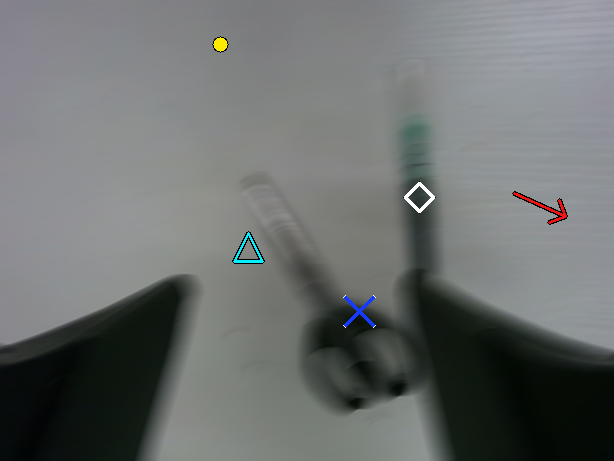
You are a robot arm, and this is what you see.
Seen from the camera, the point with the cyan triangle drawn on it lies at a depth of 238 mm.
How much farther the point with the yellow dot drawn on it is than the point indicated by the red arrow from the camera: 31 mm.
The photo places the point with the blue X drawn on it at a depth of 223 mm.
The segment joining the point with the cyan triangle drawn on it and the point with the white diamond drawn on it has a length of 107 mm.
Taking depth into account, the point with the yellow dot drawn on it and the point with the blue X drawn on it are 172 mm apart.
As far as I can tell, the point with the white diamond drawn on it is 195 mm from the camera.
